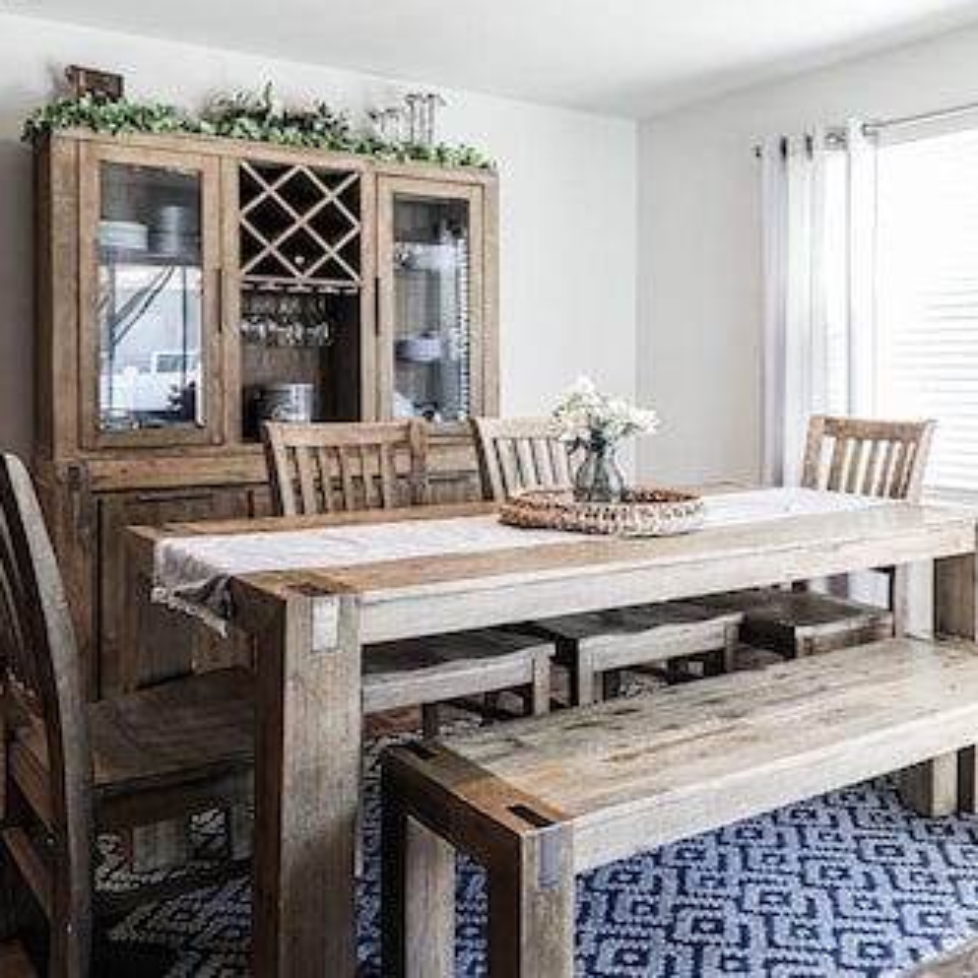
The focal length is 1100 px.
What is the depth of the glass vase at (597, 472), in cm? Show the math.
Endpoints: (600, 441), (600, 503)
Physical size ~ 14.8 cm
Size in pixels = 503 - 441 = 62 px
Distance = focal length * physical size / size in pixels = 1100 * 14.8 / 62 = 262.6 cm
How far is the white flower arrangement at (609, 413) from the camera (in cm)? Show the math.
Endpoints: (566, 390), (654, 433)
Physical size ~ 22.7 cm
Size in pixels = sqrt((654 - 566)**2 + (433 - 390)**2) = 98 px
Distance = focal length * physical size / size in pixels = 1100 * 22.7 / 98 = 254.8 cm
